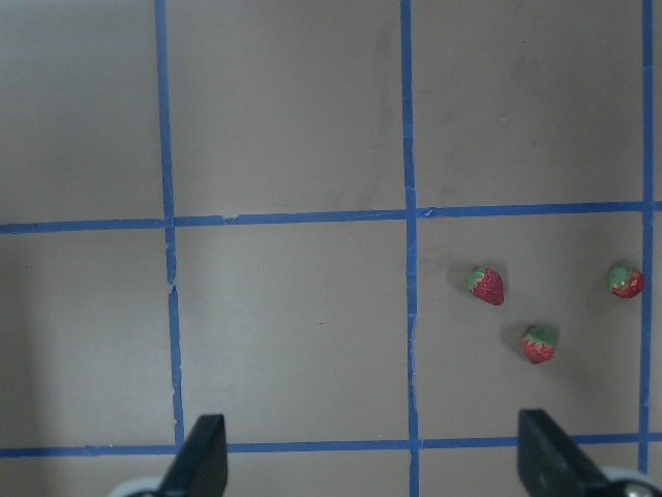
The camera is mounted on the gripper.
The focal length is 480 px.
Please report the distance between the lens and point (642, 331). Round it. 0.48 meters
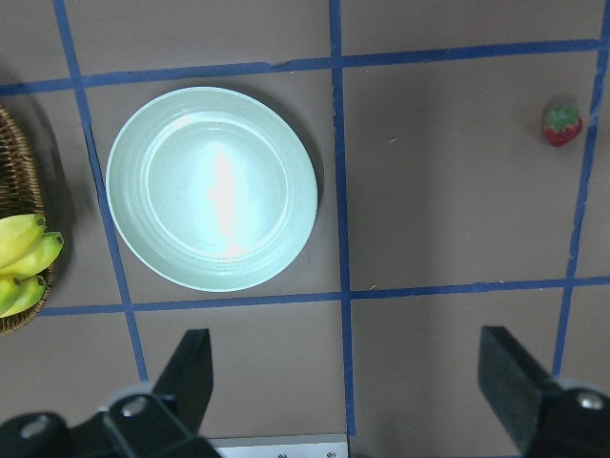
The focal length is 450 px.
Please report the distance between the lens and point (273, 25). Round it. 0.39 meters
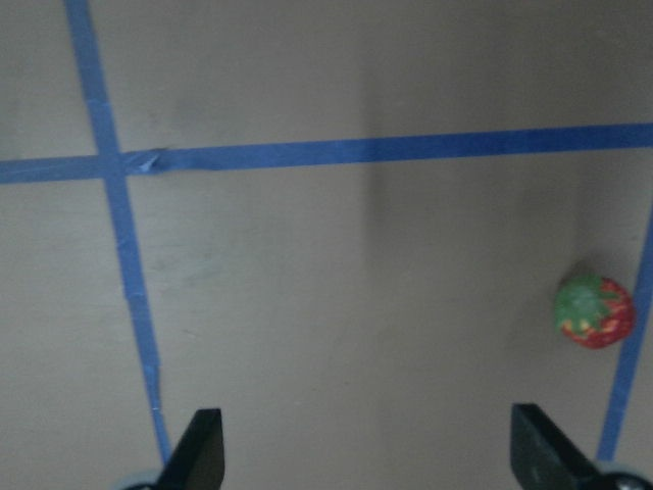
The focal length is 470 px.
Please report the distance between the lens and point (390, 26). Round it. 0.18 meters
